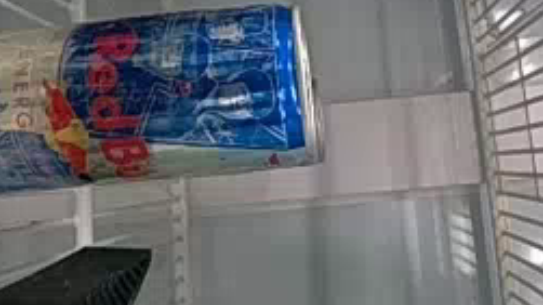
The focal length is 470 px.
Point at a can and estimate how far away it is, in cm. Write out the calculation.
Location: (169, 96)
Edge pixels: (114, 20), (127, 178)
Size in pixels = √((127 − 114)² + (178 − 20)²) = 159 px
True size ≈ 4.8 cm
Distance = focal length × true size / size in pixels = 470 × 4.8 / 159 = 14.2 cm
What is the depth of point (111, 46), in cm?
13.5
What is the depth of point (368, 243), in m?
0.43
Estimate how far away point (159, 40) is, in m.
0.14
